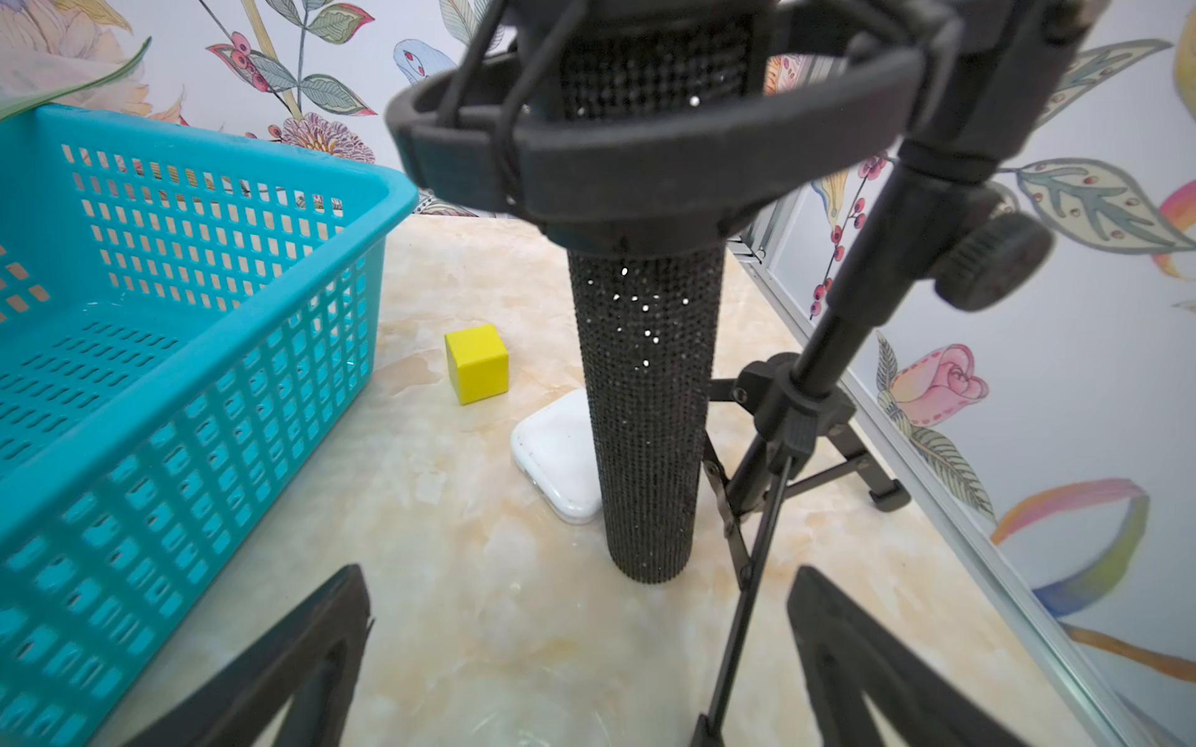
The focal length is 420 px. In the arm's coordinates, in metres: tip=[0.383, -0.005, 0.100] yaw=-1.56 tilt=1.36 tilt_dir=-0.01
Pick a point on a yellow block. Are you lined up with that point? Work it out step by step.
Yellow block: at (475, 348)
Where the gripper would land, going straight down: (560, 712)
Offset right in the image ≈ -0.058 m
Offset up in the image ≈ 0.144 m
Image right, in the arm's axes = (cos(yaw), sin(yaw)) = (cos(-1.56), sin(-1.56)) = (0.011, -1.000)
Image up, in the arm's axes = (-sin(yaw), cos(yaw)) = (1.000, 0.011)
Move = offset right × image right + offset up × image up = -0.058 × (0.011, -1.000) + 0.144 × (1.000, 0.011) = (0.143, 0.060) m
New position = tip + move = (0.383, -0.005) + (0.143, 0.060) = (0.526, 0.055) m
Distance to move = √(0.143² + 0.060²) = 0.155 m
Lined up (within 0.02 m)? 0.155 ≥ 0.02, so no
